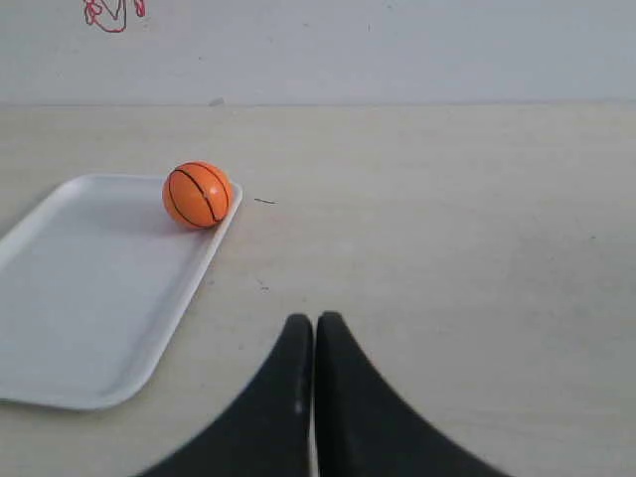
If the tray at pixel (x=90, y=299) gets towed away from the middle of the image, which side goes last, left or right? right
In a list sorted by increasing x-coordinate, would an object exactly at the image centre come after or before the orange ball? after
Dragging the orange ball to the right in the image: toward the centre or away from the centre? toward the centre
In a top-bottom mirrored copy of this photo, which side shows the tray at pixel (x=90, y=299), right or left? left
